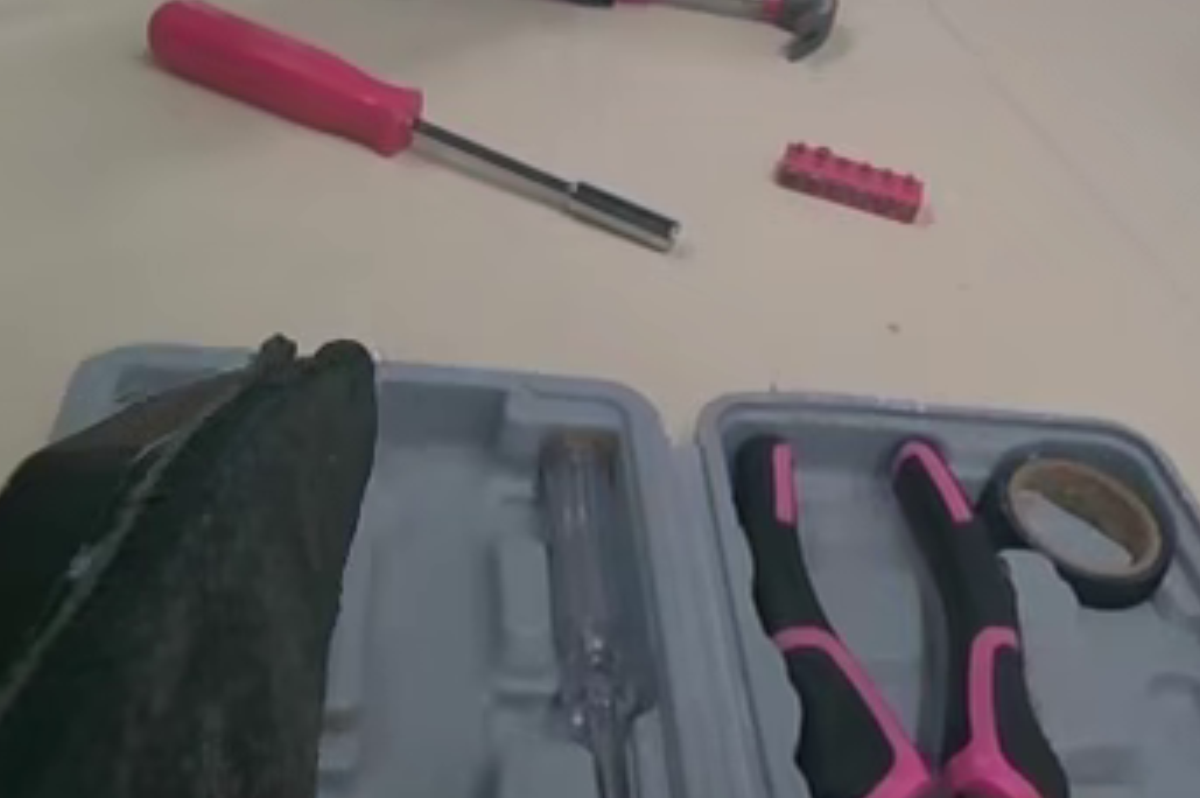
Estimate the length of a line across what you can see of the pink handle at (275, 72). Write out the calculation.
Physical span ~ 8.6 cm
Edge pixels: (152, 23), (412, 127)
Span in pixels = sqrt((412 - 152)**2 + (127 - 23)**2) = 280 px
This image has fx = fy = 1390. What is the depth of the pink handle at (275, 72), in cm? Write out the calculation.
Distance = focal length * physical span / span in pixels = 1390 * 8.6 / 280 = 42.7 cm
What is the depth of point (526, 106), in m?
0.449
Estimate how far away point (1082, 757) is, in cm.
25.7
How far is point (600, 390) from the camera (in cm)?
30.1
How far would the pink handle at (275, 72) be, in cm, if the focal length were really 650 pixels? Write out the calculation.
Distance = focal length * physical span / span in pixels = 650 * 8.6 / 280 = 20.0 cm
